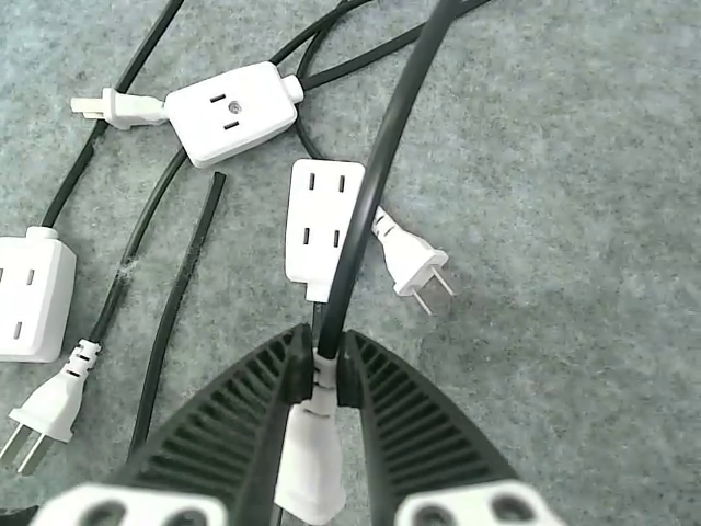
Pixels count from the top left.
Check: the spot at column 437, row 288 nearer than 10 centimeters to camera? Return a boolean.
False
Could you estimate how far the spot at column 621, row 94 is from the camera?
22.7 centimeters.
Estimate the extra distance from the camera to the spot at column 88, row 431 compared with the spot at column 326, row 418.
6.7 centimeters.
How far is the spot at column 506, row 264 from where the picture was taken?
21.0 centimeters.
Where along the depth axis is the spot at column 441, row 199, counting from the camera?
21.9 centimeters.
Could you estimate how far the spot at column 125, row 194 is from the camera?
22.9 centimeters.
